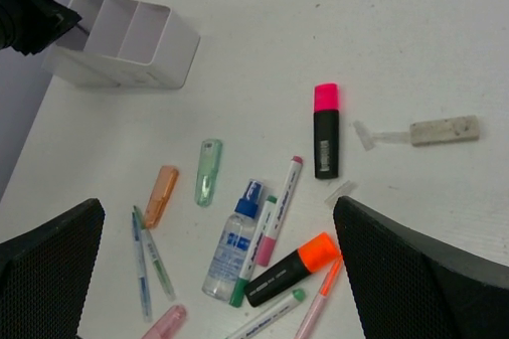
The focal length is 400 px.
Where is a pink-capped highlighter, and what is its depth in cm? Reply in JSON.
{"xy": [161, 333], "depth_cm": 44.4}
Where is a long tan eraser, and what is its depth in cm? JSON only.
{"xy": [454, 130], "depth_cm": 34.6}
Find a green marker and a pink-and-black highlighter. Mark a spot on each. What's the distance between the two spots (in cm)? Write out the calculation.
Green marker: pixel (293, 299), depth ≈ 37.5 cm
Pink-and-black highlighter: pixel (327, 93), depth ≈ 42.5 cm
Difference across the image ≈ 20.8 cm
Depth difference = 42.5 - 37.5 = 5.0 cm
Total distance = √(difference across the image² + depth difference²) = √(20.8² + 5.0²) = 21.4 cm
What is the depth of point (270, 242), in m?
0.41
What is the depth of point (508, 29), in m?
0.36
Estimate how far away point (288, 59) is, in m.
0.49
